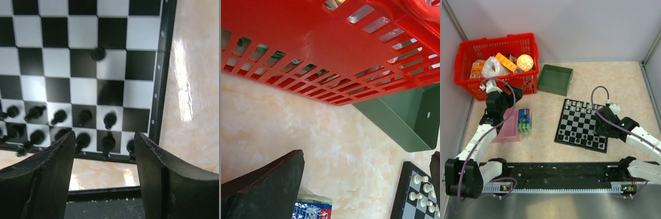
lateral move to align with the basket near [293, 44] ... Left: 0.06 metres
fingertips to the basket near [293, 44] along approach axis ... 0.09 metres
